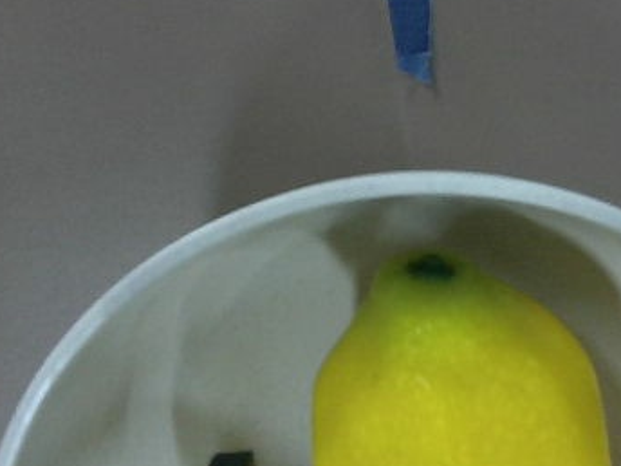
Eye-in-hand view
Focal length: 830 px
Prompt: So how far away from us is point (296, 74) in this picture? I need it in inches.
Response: 8.1

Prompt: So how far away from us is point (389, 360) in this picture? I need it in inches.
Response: 6.3

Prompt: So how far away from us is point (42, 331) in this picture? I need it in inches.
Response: 9.2

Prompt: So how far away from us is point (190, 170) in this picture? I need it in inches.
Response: 8.5

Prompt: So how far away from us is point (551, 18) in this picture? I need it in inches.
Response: 7.5

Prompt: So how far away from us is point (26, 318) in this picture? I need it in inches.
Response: 9.2

